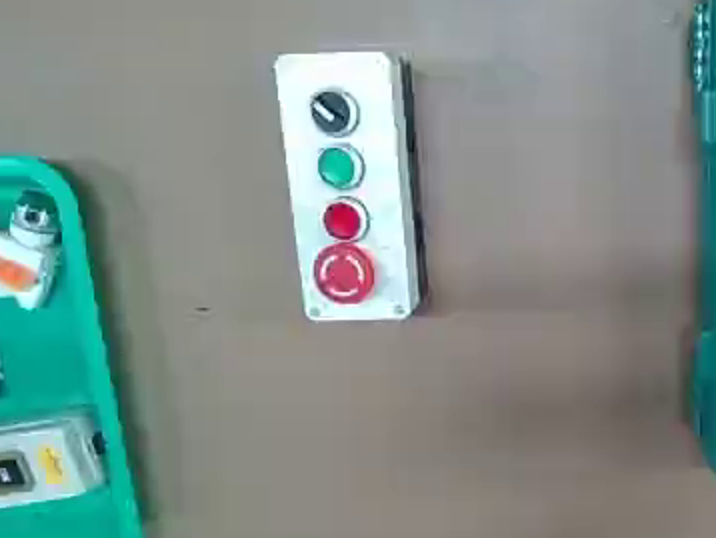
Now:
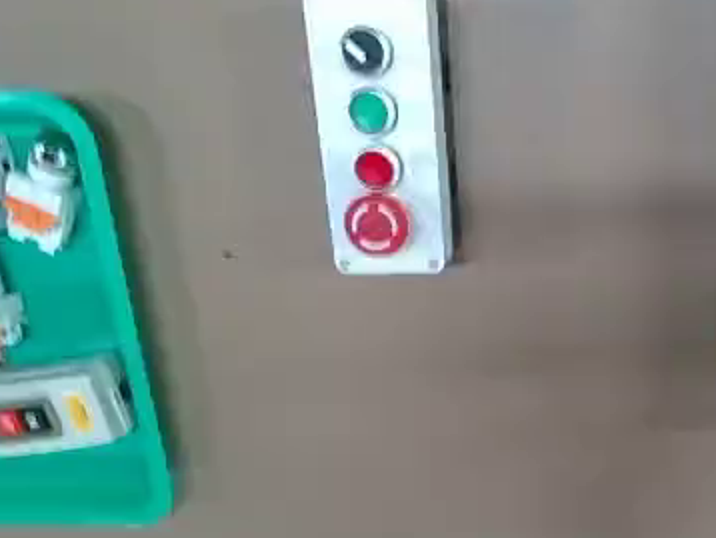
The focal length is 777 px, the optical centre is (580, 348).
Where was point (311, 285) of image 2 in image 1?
[282, 335]
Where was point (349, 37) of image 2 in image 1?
[317, 98]
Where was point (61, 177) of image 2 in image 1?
[42, 235]
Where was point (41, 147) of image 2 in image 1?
[23, 207]
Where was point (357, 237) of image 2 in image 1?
[325, 284]
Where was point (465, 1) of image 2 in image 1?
[429, 68]
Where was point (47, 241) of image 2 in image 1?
[25, 297]
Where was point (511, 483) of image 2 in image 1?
[480, 528]
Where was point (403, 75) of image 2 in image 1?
[368, 133]
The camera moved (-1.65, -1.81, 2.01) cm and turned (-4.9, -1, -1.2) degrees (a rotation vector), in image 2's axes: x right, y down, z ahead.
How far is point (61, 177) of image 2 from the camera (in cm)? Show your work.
Match in image 1: (42, 235)
Lens distortion: small
Corrected for the turn = (42, 235) rotated by (4.9, 1, 1.2) degrees = (56, 157)
Shift in y = 157 - 177 = -20 px
Pixels from centre = 157 - 348 = -191 px
Depth = (focal length * move down - pixels from centre * move ahead) / shift = (777 * (-1.81) - (-191) * 2.01) / (-20) = (-1406.37 - (-383.91)) / (-20) = -1022.46 / (-20) = 51.1 cm
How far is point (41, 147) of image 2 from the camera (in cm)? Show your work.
Match in image 1: (23, 207)
Lens distortion: too large to triangulate
Estimated depth: about 51.9 cm
